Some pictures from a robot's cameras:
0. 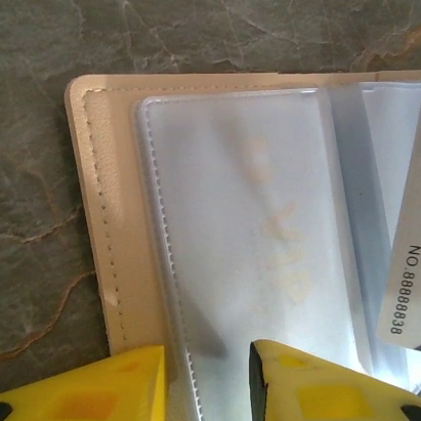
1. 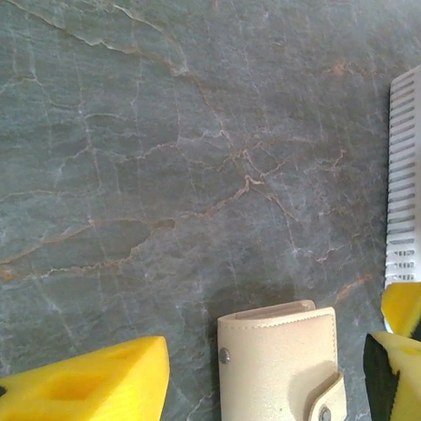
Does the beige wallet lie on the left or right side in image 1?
right

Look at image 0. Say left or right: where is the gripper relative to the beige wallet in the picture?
right

